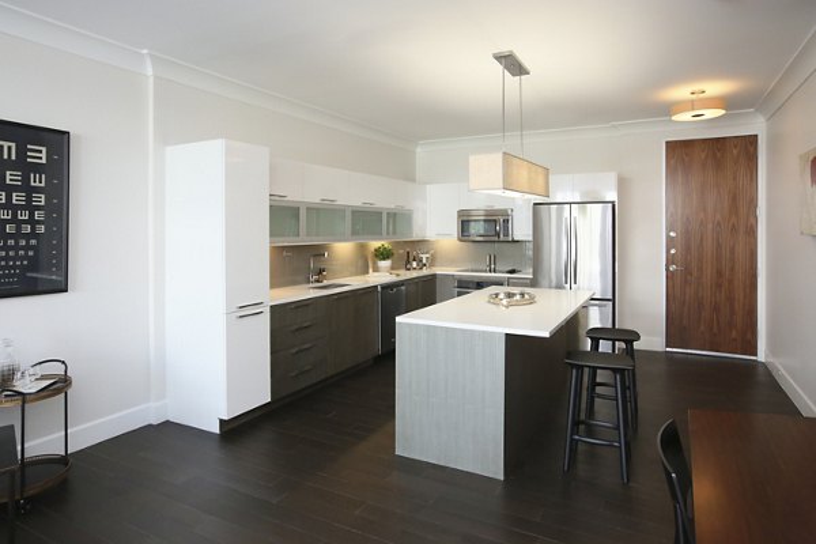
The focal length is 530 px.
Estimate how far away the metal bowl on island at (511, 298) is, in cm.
415.2
